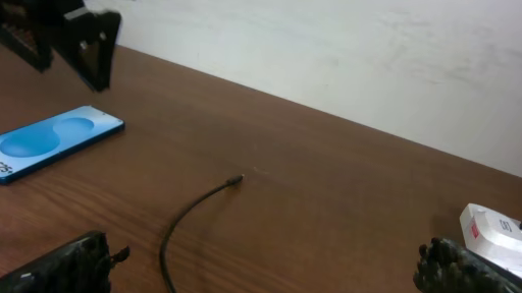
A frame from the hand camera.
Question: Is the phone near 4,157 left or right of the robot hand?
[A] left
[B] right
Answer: [A]

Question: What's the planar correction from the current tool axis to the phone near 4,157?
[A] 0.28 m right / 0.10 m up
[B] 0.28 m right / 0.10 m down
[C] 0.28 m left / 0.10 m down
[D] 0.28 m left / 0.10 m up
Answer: [C]

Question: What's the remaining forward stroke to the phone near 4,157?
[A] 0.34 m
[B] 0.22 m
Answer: [B]

